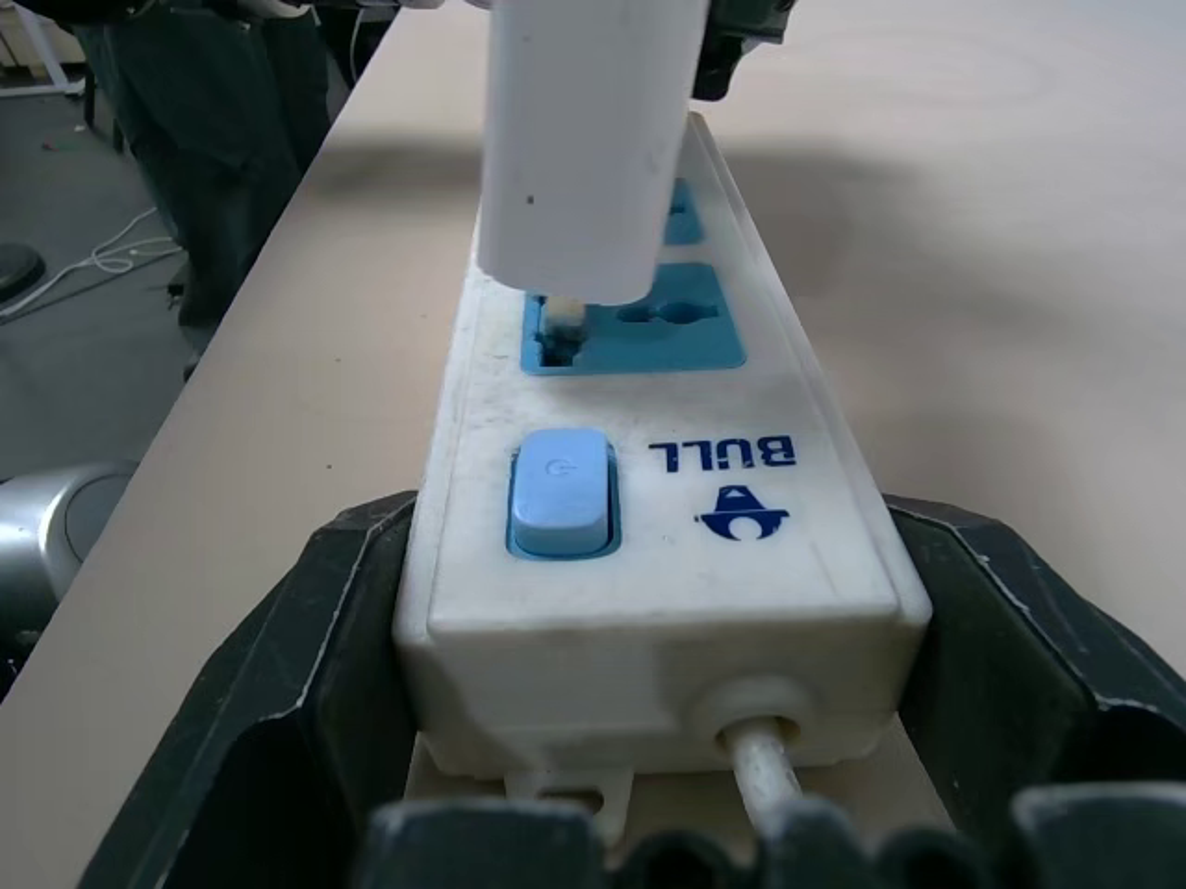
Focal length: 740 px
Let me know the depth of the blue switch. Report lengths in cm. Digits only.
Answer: 7.8
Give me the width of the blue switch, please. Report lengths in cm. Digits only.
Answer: 1.1
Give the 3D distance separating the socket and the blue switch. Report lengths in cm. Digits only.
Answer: 4.1
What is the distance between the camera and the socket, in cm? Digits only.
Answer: 11.0
